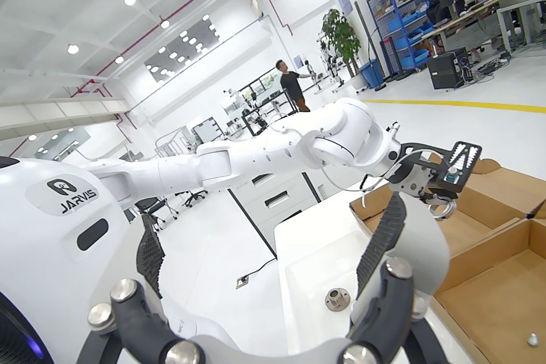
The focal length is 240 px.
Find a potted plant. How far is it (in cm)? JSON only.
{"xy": [341, 36], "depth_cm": 415.9}
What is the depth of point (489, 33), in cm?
290.4
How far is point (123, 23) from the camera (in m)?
4.811
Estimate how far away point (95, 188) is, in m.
0.373
